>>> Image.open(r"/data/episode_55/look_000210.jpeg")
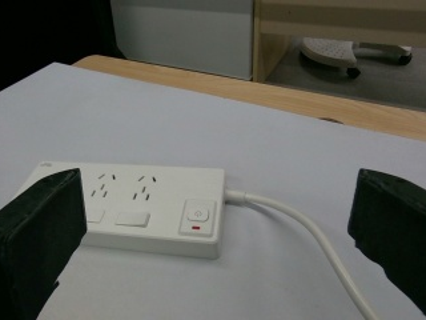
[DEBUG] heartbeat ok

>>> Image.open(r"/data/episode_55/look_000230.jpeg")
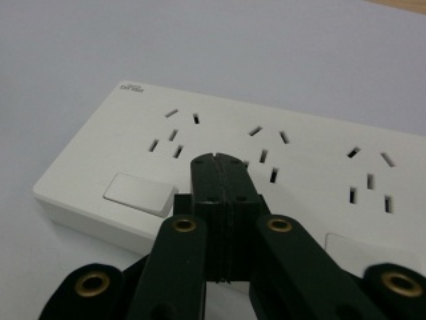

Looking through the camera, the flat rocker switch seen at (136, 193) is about 11.9 centimetres away.
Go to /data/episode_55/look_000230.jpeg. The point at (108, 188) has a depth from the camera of 12.1 centimetres.
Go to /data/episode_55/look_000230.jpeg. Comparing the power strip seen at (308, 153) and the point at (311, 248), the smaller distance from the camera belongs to the point at (311, 248).
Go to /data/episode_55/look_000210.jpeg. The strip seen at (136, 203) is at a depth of 26.6 centimetres.
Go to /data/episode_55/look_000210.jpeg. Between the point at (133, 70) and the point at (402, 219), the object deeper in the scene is the point at (133, 70).
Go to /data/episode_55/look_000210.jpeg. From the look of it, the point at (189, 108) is 42.6 centimetres from the camera.
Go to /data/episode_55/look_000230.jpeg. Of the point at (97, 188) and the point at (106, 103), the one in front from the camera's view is the point at (97, 188).
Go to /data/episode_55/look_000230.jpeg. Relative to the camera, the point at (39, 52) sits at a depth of 23.8 centimetres.
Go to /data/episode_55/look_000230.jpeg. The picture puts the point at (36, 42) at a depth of 24.8 centimetres.
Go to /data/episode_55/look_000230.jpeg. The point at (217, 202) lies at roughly 7.6 centimetres from the camera.
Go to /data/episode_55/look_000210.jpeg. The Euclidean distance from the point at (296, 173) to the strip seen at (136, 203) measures 17.0 centimetres.
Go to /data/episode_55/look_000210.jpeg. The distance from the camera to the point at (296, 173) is 31.7 centimetres.
